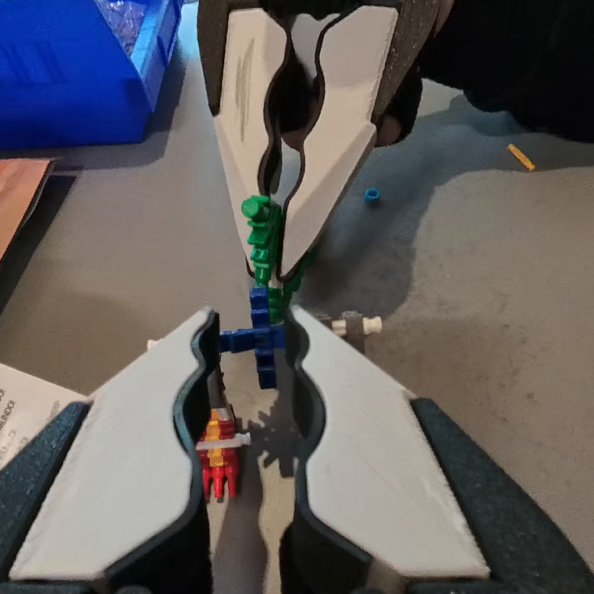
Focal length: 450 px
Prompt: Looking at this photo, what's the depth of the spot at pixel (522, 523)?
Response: 68 mm

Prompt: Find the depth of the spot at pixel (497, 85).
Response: 298 mm

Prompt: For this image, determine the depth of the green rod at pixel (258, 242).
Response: 163 mm

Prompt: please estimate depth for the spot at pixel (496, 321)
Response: 250 mm

